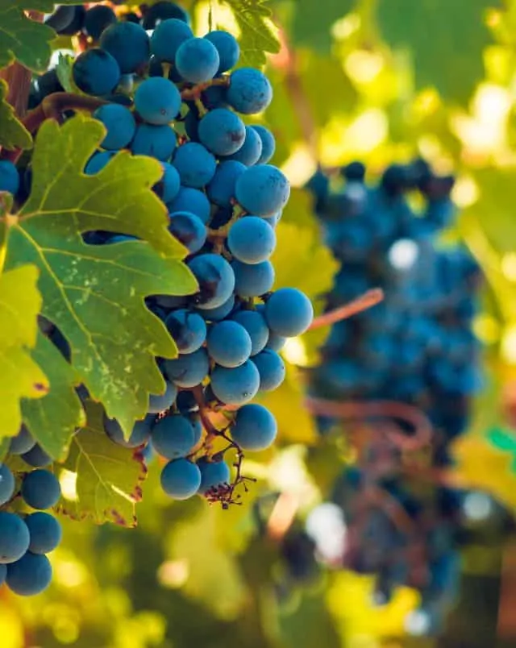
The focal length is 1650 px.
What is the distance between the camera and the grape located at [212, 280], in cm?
It's 43.0 centimeters away.

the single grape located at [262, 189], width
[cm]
About 1.4 centimeters, judging by the image.

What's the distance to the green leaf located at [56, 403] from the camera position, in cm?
The depth is 41.7 centimeters.

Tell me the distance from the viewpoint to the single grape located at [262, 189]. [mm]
It's about 439 millimeters away.

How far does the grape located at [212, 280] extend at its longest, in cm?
around 1.4 centimeters

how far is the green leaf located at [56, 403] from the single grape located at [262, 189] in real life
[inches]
About 3.1 inches.

